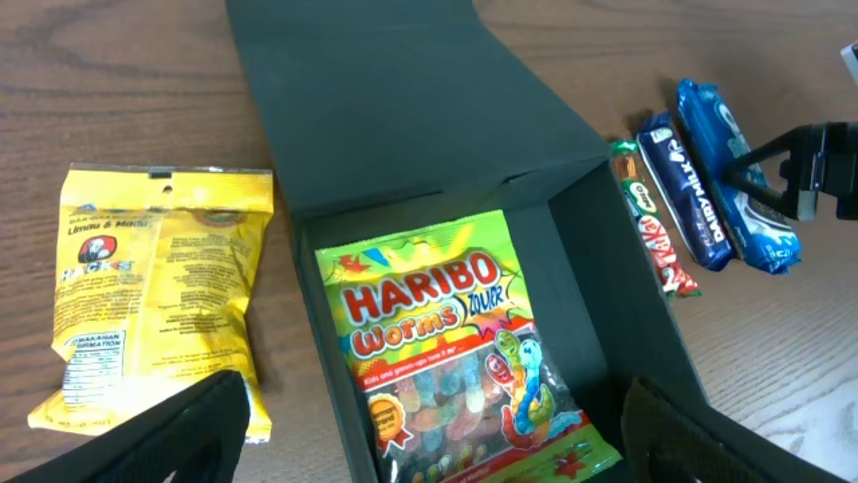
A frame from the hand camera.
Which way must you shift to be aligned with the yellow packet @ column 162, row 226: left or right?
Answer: Looks like left.
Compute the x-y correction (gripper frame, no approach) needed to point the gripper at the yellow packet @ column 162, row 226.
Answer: Shift 14.9 cm left and 2.5 cm down.
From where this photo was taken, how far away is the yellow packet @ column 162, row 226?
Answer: I'd estimate 23.8 cm.
